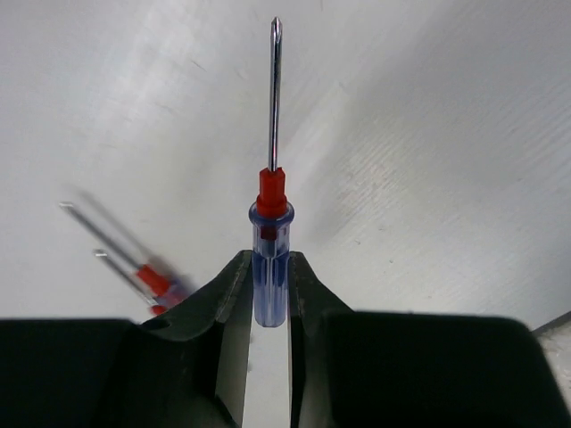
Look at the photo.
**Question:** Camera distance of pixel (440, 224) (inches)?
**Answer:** 8.4 inches.

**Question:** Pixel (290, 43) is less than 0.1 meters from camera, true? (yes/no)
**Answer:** No.

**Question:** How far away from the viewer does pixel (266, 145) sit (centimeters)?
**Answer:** 19.5 centimeters.

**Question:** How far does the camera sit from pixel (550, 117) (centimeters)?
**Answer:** 17.5 centimeters.

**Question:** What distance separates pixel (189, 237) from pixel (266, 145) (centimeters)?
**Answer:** 8.5 centimeters.

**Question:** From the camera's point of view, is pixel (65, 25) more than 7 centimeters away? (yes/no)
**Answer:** Yes.

